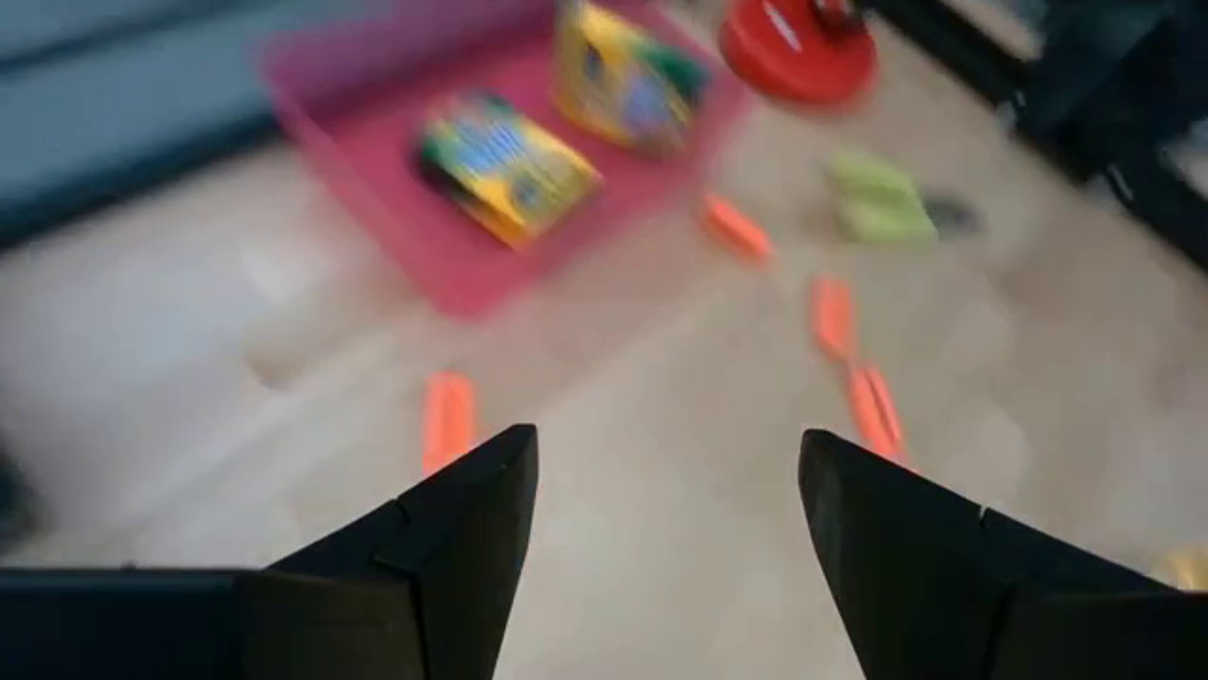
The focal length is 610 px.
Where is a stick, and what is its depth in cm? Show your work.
Location: (450, 416)
Edges: (423, 423), (476, 423)
Apparent size = 476 - 423 = 53 px
True size ~ 2.7 cm
Distance from the camera = focal length * true size / apparent size = 610 * 2.7 / 53 = 31.1 cm
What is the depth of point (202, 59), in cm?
40.4
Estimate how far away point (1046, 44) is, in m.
0.566
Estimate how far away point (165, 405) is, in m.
0.302
